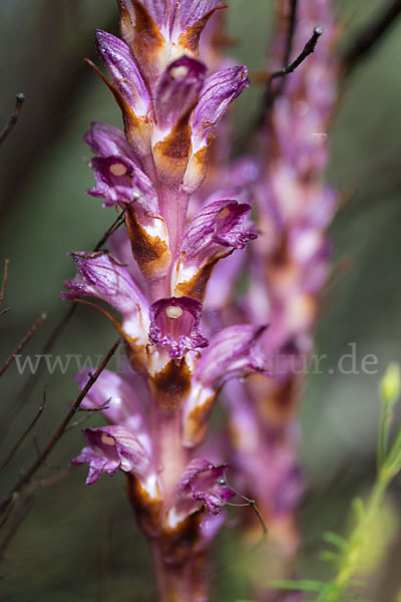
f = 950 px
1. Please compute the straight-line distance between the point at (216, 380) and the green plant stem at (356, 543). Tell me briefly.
About 37 mm.
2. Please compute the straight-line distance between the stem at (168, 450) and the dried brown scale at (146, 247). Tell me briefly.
About 34 mm.
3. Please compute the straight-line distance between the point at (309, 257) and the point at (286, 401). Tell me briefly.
About 34 mm.
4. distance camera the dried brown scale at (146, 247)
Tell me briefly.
It's roughly 139 mm from the lens.
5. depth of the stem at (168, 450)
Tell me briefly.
Around 151 mm.
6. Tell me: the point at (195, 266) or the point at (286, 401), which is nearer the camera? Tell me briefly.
The point at (195, 266) is nearer the lens.
